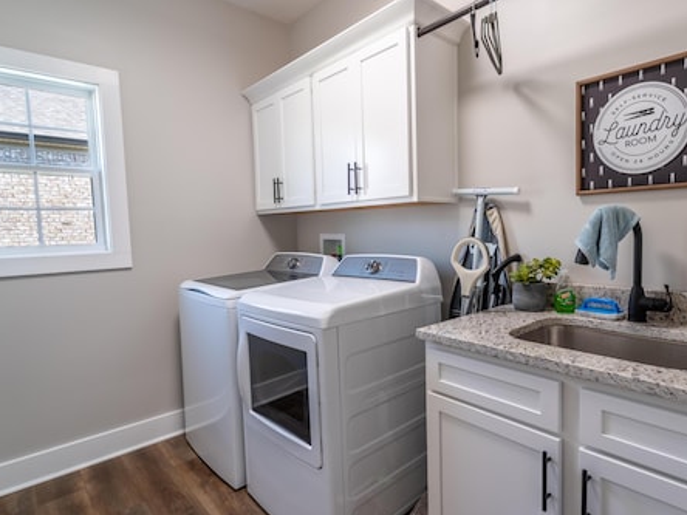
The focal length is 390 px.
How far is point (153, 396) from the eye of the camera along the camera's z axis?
2643mm

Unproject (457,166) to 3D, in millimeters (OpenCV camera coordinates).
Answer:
(587, -464, 1914)

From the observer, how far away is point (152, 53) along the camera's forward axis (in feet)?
8.40

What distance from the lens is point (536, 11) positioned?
5.08ft

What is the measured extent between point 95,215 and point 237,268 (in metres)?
0.87

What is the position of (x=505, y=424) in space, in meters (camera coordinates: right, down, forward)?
(0.49, 0.50, 1.11)

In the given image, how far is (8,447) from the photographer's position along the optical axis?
2257 millimetres

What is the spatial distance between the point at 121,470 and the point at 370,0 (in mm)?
3041

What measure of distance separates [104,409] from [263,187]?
5.42 ft

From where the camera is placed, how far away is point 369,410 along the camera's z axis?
158 centimetres

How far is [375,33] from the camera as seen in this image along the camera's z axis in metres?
1.87

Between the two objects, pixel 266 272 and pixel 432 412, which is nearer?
pixel 432 412

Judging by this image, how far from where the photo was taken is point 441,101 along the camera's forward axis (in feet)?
6.00

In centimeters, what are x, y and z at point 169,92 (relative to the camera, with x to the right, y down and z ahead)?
(-106, -104, 262)

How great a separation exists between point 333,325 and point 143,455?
178 centimetres

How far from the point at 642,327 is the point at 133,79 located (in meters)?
2.89

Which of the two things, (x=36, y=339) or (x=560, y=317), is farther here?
(x=36, y=339)

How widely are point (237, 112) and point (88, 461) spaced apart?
2330 millimetres

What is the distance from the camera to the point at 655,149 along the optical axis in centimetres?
123

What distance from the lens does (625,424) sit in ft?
2.82

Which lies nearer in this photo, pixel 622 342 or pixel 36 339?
pixel 622 342

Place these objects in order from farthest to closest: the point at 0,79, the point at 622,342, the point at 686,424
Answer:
the point at 0,79 → the point at 622,342 → the point at 686,424

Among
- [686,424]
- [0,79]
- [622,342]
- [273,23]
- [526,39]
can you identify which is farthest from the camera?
[273,23]
